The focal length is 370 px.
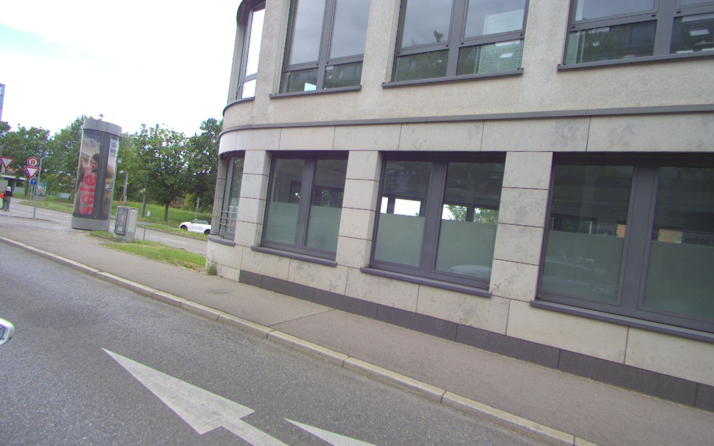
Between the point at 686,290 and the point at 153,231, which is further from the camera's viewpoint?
the point at 153,231

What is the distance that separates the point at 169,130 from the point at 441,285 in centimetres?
4321

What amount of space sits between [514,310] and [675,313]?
5.77 feet

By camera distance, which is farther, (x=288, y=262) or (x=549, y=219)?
(x=288, y=262)

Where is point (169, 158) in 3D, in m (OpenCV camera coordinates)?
(-21.27, -8.07, 41.15)

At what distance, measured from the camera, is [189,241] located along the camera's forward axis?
26675mm

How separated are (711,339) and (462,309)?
8.89 ft

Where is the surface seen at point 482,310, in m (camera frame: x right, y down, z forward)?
(1.79, 1.08, 5.29)

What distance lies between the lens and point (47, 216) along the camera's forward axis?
87.9 ft

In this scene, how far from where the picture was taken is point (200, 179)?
4400cm

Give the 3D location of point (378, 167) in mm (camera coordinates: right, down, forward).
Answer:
(342, -1096, 6384)

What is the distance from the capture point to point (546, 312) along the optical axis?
16.0 feet

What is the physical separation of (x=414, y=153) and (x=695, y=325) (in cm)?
420

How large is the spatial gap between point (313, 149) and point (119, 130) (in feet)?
48.2

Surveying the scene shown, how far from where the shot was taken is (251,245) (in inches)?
305

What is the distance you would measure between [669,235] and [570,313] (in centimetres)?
146

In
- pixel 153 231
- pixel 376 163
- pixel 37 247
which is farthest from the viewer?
pixel 153 231

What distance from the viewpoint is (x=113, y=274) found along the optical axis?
711 cm

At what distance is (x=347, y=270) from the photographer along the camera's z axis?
6.51 m

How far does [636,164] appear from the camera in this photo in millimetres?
4646

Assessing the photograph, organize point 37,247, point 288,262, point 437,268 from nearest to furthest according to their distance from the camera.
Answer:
1. point 437,268
2. point 288,262
3. point 37,247

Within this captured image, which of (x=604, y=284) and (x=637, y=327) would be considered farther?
(x=604, y=284)

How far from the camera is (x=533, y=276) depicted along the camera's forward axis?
5.01m
